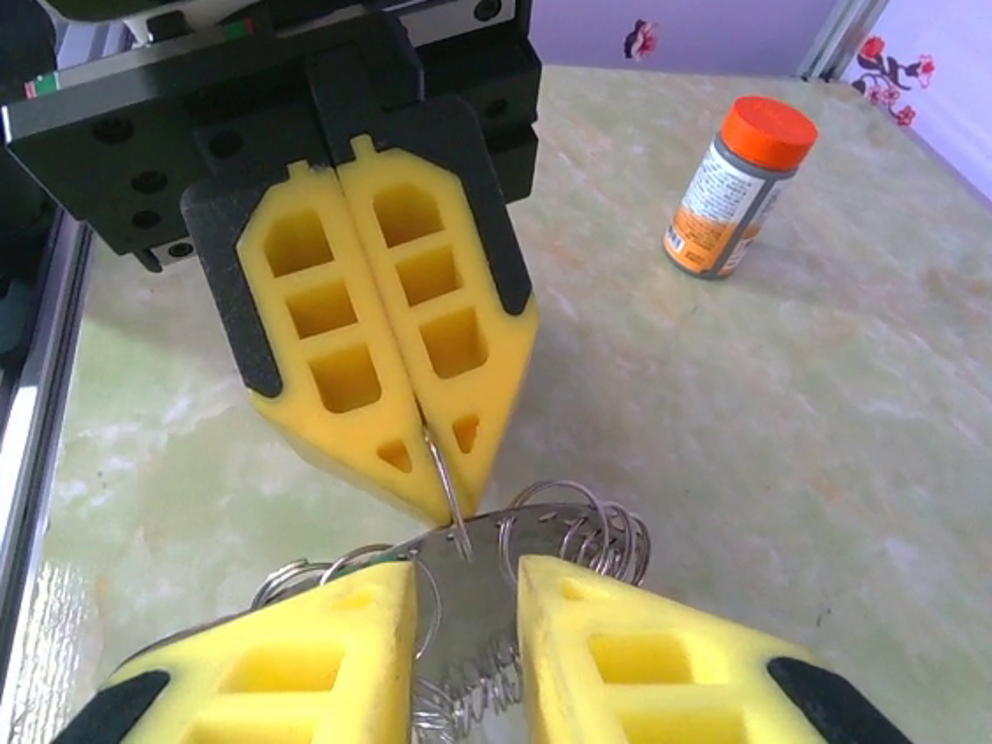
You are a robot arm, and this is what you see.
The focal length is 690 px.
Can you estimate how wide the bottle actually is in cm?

Roughly 4.8 centimetres.

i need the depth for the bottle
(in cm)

Roughly 38.4 centimetres.

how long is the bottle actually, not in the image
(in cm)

Roughly 11.6 centimetres.

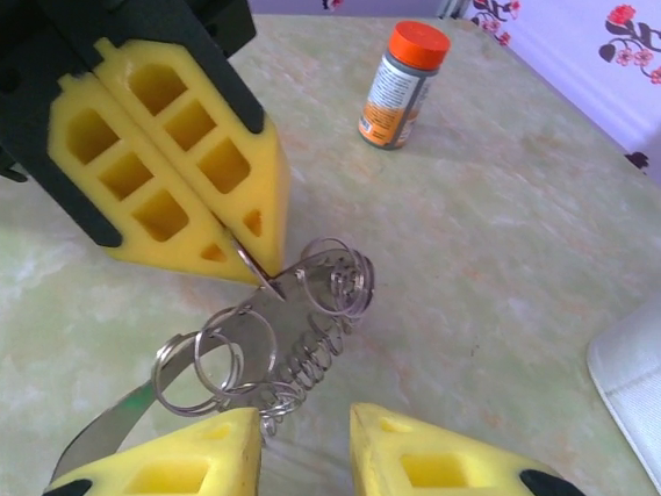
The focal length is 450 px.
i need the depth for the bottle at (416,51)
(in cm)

Roughly 38.0 centimetres.

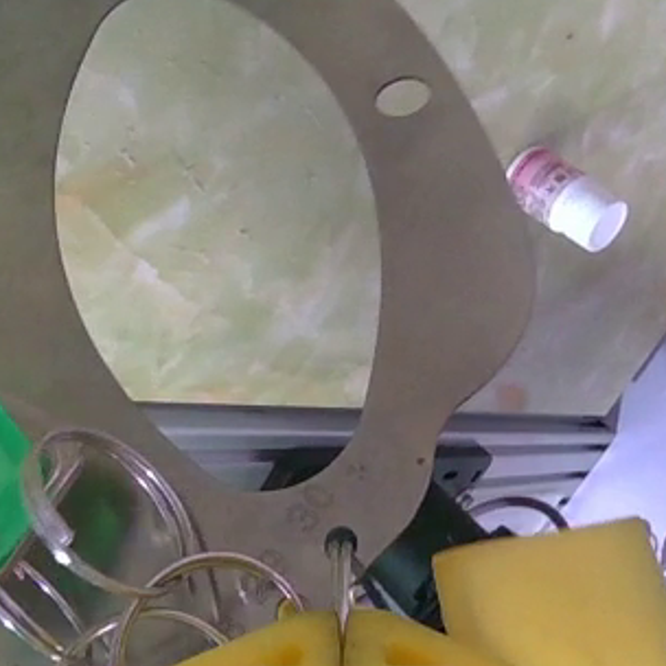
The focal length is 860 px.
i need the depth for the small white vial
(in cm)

Roughly 37.5 centimetres.

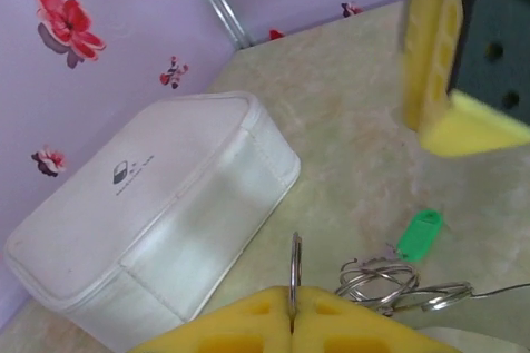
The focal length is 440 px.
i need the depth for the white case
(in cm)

Roughly 33.1 centimetres.

